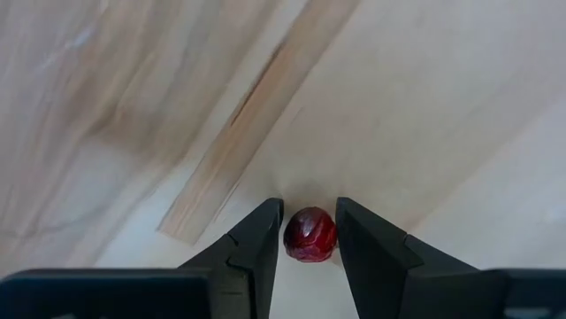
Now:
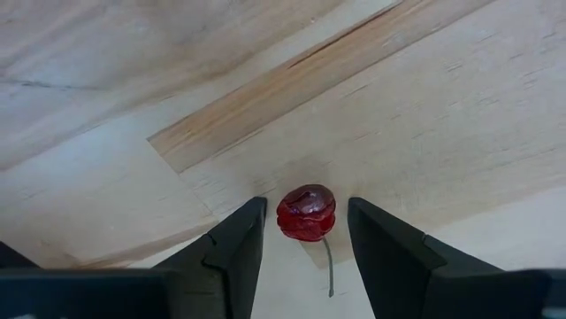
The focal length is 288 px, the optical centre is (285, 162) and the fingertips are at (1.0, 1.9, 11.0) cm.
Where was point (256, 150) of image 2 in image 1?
[244, 199]
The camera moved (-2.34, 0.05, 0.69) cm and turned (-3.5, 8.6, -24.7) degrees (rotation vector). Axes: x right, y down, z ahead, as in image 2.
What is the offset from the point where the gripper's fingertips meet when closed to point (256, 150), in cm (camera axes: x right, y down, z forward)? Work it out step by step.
Match in image 1: (244, 199)
Lens distortion: small
Without the rotation = (244, 199) rotated by (3.5, -8.6, 24.7) degrees = (192, 152)
Parallax in x = 192 - 256 = -64 px
Pixels from centre = 192 - 285 = -93 px
Depth = (focal length * move right - pixels from centre * move ahead) / parallax = (288 * (-2.34) - (-93) * 0.69) / (-64) = (-673.92 - (-64.17)) / (-64) = -609.75 / (-64) = 9.5 cm
Right of the camera = (x - centre x) * depth / focal length = (256 - 285) * 9.5 / 288 = -1.0 cm
Down from the camera = (y - centre y) * depth / focal length = (150 - 162) * 9.5 / 288 = -0.4 cm
From the fingertips = (right, down, depth) - fingertips = (-1.0, -0.4, 9.5) - (1.0, 1.9, 11.0) = (-2.0, -2.3, -1.5) cm
If I closed now, would that point be between the fingertips? no
